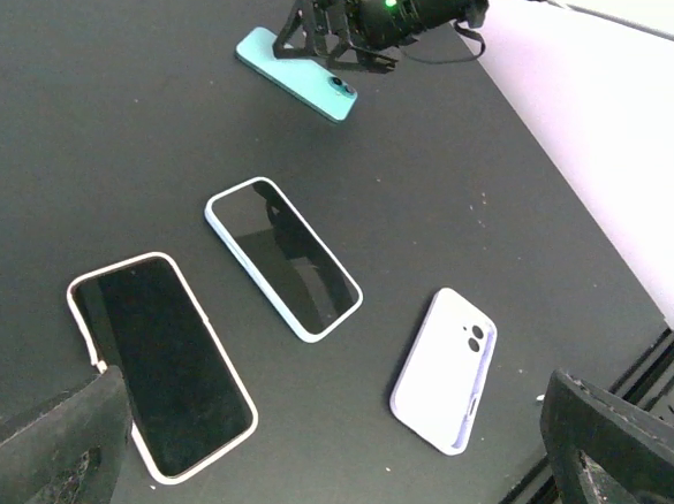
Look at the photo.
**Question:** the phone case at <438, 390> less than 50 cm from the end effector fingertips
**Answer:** Yep

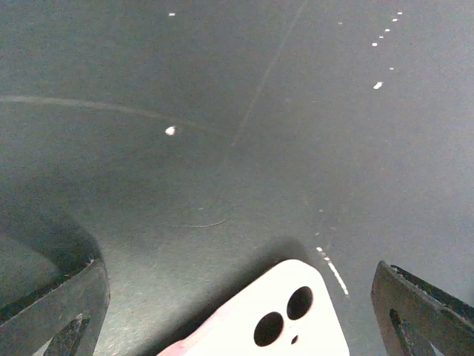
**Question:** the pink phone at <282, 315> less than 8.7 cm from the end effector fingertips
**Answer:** Yep

